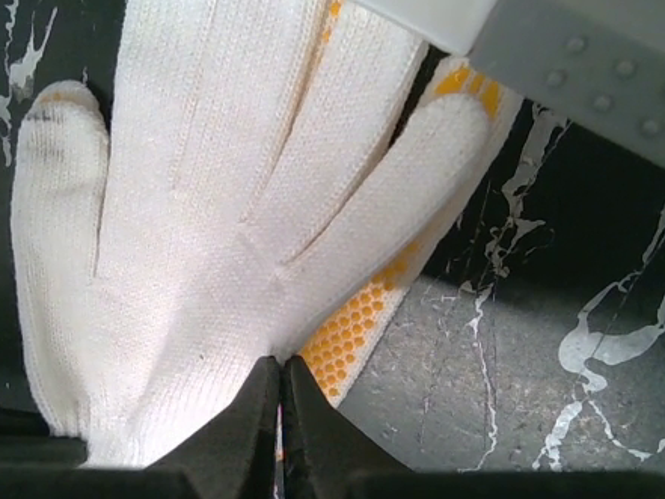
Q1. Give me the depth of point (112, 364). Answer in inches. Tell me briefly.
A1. The depth of point (112, 364) is 7.7 in.

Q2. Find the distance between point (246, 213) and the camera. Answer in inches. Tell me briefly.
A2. Along the camera's viewing axis, point (246, 213) is 6.4 in out.

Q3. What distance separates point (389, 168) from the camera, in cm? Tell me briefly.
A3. The distance between the lens and point (389, 168) is 14.5 cm.

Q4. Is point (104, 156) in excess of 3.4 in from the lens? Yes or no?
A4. Yes

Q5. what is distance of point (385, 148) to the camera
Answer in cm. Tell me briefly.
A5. Point (385, 148) is at a depth of 15.3 cm.

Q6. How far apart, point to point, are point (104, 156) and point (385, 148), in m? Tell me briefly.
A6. As the crow flies, point (104, 156) to point (385, 148) is 0.092 m.

